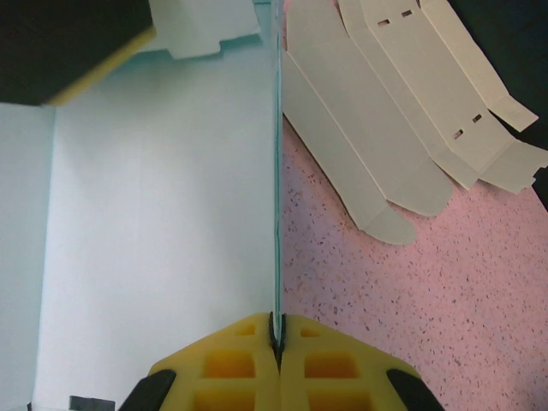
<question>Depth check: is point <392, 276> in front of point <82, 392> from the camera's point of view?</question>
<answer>nope</answer>
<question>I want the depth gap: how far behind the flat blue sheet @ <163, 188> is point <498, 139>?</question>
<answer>23.1 cm</answer>
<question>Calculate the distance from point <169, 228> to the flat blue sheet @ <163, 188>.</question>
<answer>1.8 cm</answer>
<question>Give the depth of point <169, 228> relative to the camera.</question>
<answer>14.3 cm</answer>
